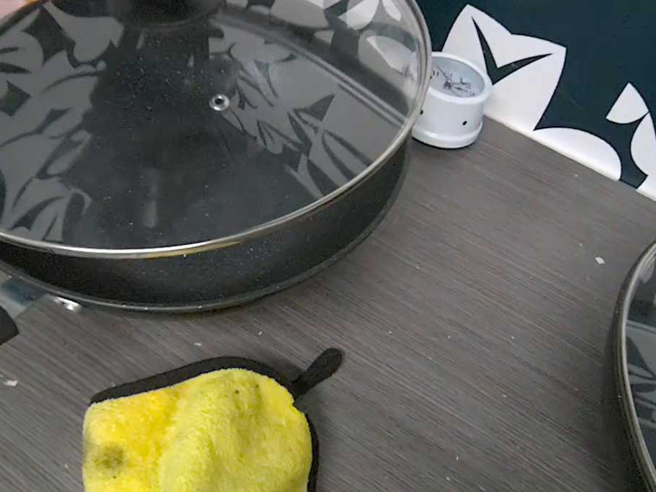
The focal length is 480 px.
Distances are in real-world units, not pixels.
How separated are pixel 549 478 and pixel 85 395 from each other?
11.79 inches

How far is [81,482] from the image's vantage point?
273mm

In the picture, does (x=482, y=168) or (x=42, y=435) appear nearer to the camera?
(x=42, y=435)

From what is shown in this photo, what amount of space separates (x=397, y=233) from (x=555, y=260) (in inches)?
5.39

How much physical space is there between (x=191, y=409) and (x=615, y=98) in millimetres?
454

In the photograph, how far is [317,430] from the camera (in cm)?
30.2

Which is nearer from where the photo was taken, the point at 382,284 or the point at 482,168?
the point at 382,284

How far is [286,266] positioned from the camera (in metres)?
0.249

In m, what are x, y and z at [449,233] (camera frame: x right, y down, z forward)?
(0.105, -0.009, 0.415)

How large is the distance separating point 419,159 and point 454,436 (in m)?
0.251

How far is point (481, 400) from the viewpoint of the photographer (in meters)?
0.323

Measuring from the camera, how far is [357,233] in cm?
26.9

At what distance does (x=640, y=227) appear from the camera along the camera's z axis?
442mm

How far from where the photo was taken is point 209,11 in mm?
294

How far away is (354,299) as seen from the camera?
36.4 centimetres

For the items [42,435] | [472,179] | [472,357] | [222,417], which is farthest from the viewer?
[472,179]

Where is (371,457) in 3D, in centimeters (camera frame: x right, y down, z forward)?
(2.8, 12.5, 29.4)

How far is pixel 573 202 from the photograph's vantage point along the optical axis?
1.482 ft

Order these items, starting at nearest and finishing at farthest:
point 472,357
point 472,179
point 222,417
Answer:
point 222,417, point 472,357, point 472,179

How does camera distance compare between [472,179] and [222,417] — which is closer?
[222,417]

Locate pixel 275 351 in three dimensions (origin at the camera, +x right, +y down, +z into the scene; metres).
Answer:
(-0.037, 0.070, 0.332)

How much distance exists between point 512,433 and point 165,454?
0.218 metres

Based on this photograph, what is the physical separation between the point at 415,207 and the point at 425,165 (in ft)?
0.176
